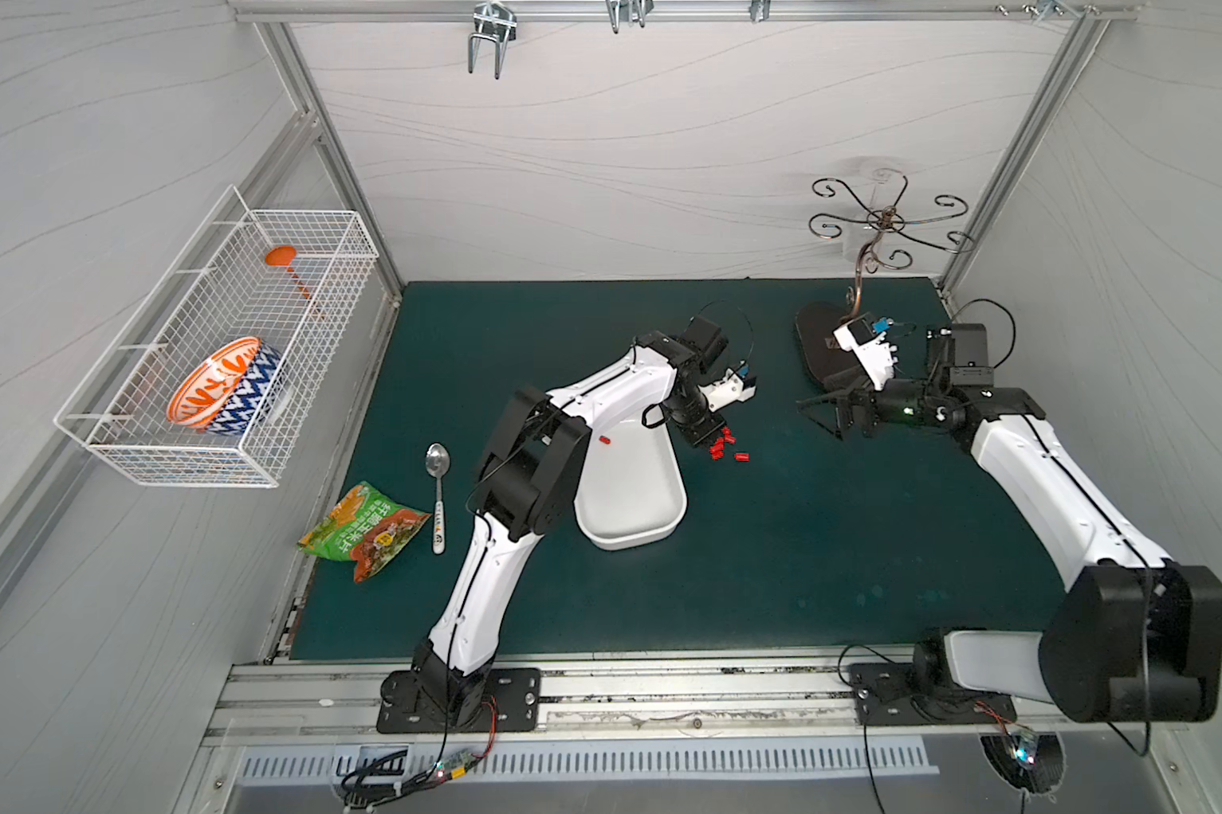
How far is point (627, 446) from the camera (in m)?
0.98
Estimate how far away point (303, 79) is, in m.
0.90
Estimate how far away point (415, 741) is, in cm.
72.0
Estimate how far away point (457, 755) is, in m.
0.69
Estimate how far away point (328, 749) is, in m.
0.72
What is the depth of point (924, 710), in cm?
73.1
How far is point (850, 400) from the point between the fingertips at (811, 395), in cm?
10.0
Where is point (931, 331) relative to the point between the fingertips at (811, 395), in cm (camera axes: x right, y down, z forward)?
10.8, -8.8, -12.4
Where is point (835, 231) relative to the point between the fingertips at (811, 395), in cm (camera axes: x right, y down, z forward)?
4.2, -23.6, 2.6
